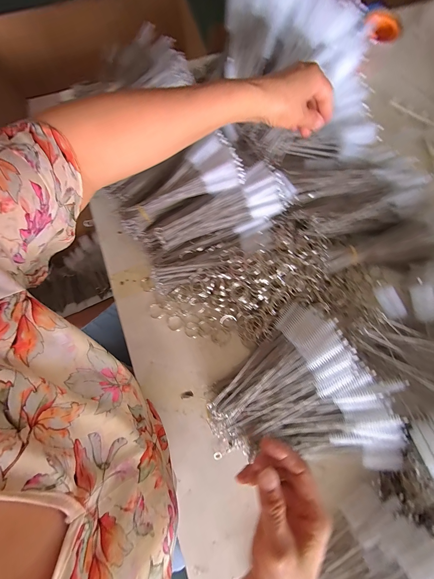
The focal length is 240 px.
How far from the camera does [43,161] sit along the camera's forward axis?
20.8cm

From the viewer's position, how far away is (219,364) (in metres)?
0.378

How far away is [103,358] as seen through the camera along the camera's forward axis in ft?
0.799

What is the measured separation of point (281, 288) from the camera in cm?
36.3

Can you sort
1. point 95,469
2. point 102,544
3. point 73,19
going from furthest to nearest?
point 73,19
point 95,469
point 102,544

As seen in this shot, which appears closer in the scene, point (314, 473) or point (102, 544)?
point (102, 544)

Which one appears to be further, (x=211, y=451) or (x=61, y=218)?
(x=211, y=451)

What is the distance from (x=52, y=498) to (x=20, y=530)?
0.72 inches

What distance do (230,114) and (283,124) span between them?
0.234 feet

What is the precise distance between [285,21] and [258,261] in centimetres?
36.2

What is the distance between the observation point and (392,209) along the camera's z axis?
37.7cm

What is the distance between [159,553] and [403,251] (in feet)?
1.510

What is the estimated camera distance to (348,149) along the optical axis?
1.338ft

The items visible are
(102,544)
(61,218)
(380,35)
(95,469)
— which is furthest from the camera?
(380,35)

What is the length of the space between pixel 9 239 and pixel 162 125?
182mm

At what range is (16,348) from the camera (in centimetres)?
18.1

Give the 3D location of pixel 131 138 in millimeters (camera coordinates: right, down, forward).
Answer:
(-88, -157, 247)

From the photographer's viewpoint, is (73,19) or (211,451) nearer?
(211,451)

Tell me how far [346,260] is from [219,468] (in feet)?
1.207

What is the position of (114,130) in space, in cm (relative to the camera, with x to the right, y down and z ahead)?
(-10.1, -15.7, 23.5)

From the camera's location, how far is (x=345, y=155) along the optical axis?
412 mm

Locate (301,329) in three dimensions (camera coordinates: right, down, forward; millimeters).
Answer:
(120, 56, 337)

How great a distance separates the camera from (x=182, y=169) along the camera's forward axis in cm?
37.0
